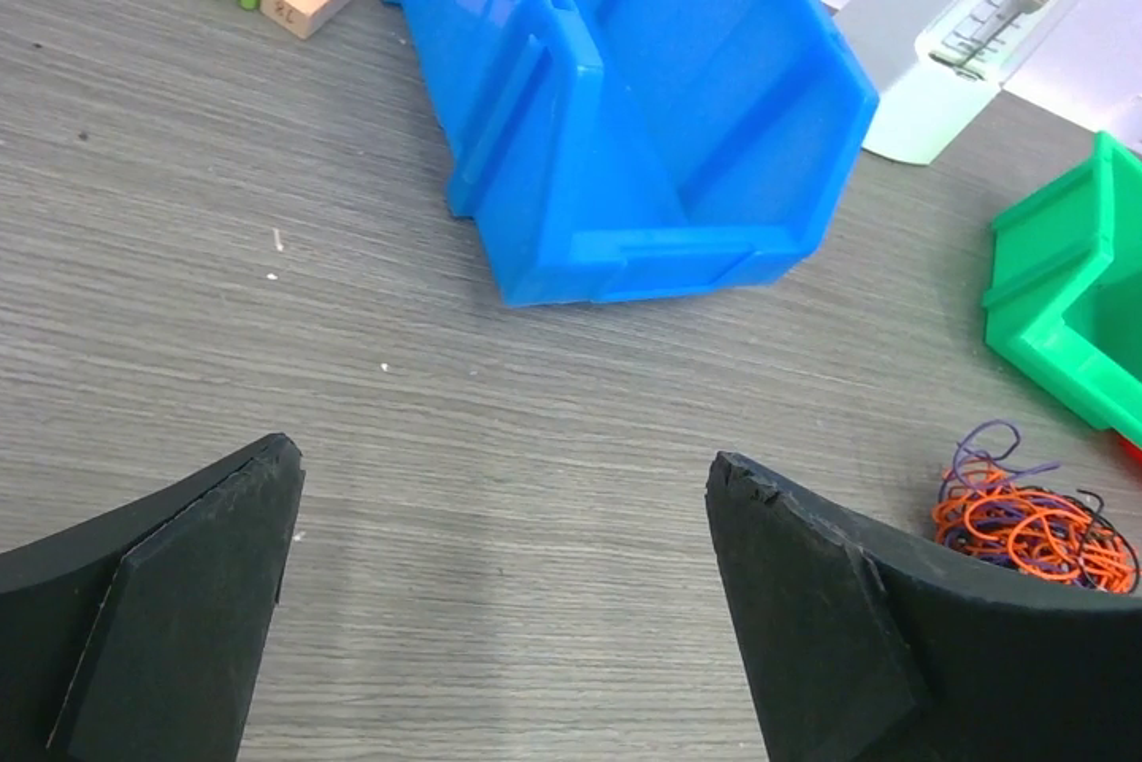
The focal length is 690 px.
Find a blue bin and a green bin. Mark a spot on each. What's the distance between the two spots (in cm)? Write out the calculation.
Blue bin: pixel (654, 123), depth ≈ 38.3 cm
Green bin: pixel (1047, 294), depth ≈ 40.1 cm
Difference across the image ≈ 25.5 cm
Depth difference = 40.1 − 38.3 = 1.8 cm
Distance = √(difference across the image² + depth difference²) = √(25.5² + 1.8²) = 25.6 cm
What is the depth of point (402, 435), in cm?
26.0
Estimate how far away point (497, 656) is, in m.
0.239
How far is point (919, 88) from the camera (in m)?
0.447
